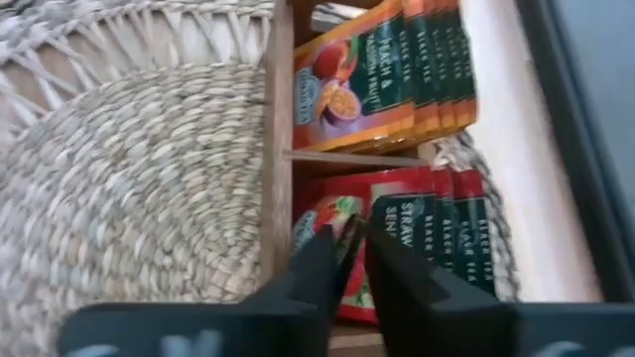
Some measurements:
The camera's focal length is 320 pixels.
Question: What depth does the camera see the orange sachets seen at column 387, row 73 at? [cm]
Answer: 14.3 cm

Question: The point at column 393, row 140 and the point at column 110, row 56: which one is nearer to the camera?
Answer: the point at column 393, row 140

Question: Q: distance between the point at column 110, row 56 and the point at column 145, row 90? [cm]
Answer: 2.7 cm

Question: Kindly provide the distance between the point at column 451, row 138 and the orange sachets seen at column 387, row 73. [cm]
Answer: 10.6 cm

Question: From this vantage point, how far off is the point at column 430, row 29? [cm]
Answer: 14.1 cm

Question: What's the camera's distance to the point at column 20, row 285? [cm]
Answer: 14.6 cm

